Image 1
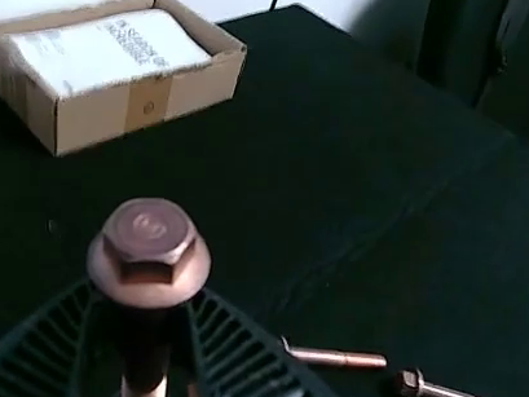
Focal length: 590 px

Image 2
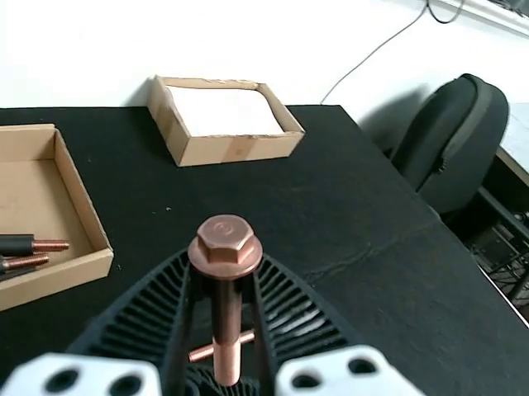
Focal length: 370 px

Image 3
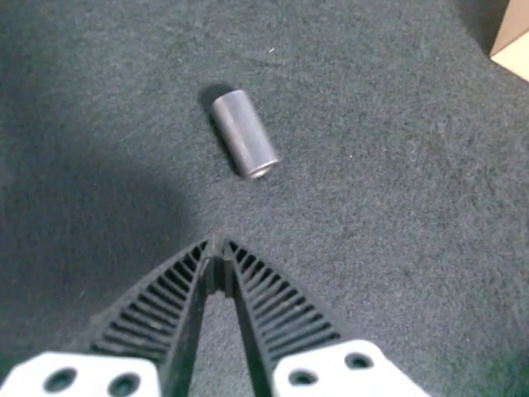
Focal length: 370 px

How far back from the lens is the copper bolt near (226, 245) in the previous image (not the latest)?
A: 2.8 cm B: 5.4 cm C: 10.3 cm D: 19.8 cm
C: 10.3 cm
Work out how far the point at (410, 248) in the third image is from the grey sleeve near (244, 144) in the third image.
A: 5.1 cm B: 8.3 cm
B: 8.3 cm
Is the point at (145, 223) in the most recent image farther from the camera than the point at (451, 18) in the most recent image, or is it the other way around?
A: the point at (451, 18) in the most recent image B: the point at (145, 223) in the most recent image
A: the point at (451, 18) in the most recent image
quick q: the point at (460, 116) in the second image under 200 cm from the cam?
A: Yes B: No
A: Yes
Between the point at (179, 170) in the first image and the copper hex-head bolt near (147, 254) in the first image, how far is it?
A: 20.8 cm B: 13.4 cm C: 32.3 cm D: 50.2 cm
C: 32.3 cm
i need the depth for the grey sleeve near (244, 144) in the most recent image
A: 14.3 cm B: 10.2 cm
A: 14.3 cm
